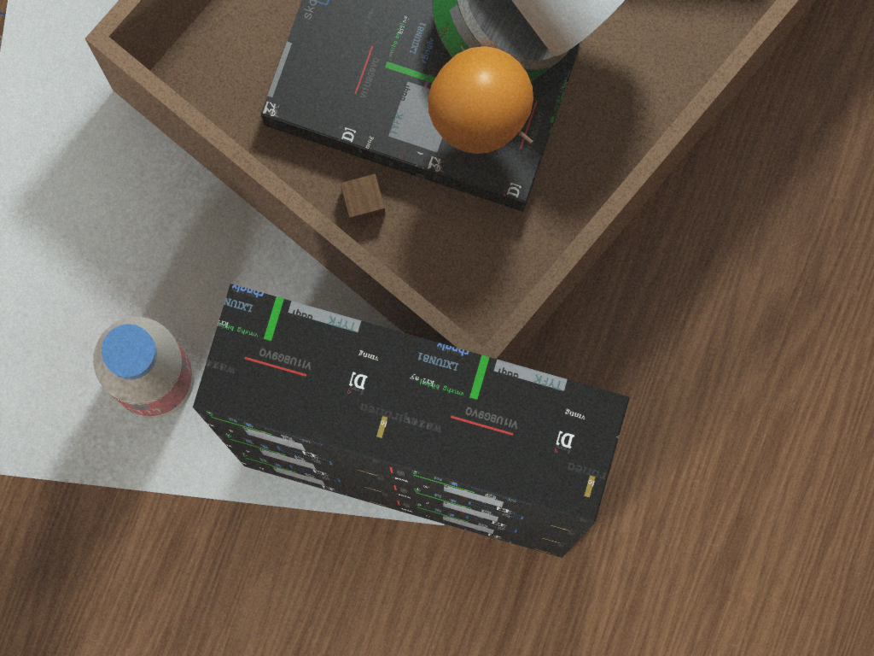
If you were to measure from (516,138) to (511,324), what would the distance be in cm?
15.5

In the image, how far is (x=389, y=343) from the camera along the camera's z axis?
44.77 inches

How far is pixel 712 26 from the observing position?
1.475 meters

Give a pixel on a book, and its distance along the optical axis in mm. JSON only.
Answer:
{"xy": [381, 93], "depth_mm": 1439}

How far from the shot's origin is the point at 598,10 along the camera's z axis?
4.373 feet

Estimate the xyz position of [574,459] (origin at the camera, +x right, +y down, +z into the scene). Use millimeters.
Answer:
(66, 63, 1129)

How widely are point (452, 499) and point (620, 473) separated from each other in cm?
23.2

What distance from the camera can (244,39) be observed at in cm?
147.4

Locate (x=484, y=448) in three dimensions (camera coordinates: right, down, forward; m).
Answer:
(0.023, 0.058, 1.129)

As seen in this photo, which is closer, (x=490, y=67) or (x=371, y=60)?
(x=490, y=67)

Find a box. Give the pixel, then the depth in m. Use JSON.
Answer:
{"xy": [409, 422], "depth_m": 1.131}

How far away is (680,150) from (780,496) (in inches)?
8.66

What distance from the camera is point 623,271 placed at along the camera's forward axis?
4.774 ft

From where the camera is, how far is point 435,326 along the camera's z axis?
4.357ft

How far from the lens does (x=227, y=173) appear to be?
1.410m

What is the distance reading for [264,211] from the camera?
4.716 ft

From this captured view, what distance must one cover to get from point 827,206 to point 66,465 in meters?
0.496

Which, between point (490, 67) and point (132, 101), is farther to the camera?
point (132, 101)
